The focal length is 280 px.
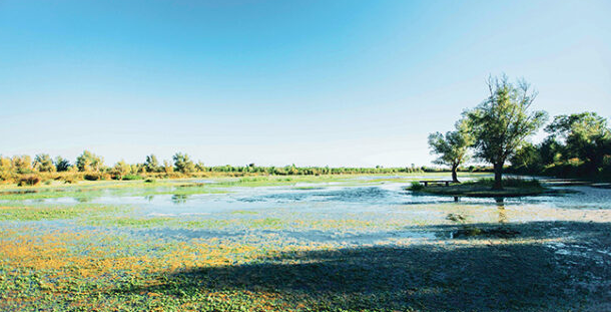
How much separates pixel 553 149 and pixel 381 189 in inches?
2094

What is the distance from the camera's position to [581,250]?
8235mm

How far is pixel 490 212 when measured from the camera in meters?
16.2

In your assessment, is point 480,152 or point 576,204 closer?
point 576,204

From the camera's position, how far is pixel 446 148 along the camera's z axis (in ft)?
138

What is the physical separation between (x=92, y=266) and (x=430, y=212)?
1584cm

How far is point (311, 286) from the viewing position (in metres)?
5.96

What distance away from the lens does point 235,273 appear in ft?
22.9

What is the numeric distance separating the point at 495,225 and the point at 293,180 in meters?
62.0

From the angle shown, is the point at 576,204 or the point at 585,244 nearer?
the point at 585,244

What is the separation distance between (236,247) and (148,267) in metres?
2.75

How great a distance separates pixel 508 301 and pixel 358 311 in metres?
2.69

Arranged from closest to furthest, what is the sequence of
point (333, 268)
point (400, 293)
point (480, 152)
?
point (400, 293), point (333, 268), point (480, 152)

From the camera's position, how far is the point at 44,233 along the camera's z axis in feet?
40.3

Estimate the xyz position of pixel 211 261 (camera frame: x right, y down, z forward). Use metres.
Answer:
(-2.66, 2.98, 8.03)

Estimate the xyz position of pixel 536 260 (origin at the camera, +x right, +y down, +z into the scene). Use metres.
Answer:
(5.92, 2.67, 7.39)

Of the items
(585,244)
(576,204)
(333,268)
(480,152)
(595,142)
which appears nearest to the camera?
(333,268)

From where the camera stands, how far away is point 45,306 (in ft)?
17.5

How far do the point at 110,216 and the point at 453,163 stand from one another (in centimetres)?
4202

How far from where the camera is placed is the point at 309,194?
3175 cm

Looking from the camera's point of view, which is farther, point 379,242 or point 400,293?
point 379,242

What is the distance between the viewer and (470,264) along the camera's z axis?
7166 mm

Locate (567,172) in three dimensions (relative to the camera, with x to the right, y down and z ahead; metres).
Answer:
(48.52, 2.96, 53.02)
